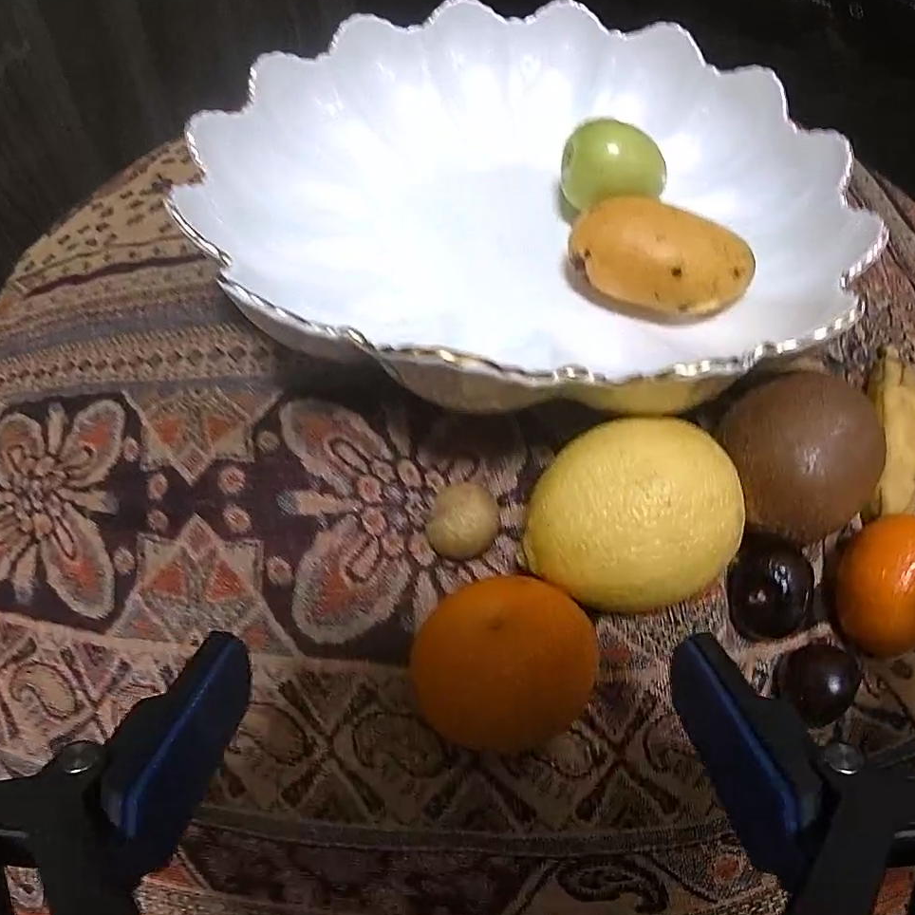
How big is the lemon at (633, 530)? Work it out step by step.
True size ≈ 5.1 cm
Endpoints: (633, 418), (633, 611)
Size in pixels = 611 - 418 = 193 px
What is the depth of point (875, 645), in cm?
14.5
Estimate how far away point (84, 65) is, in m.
0.28
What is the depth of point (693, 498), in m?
0.14
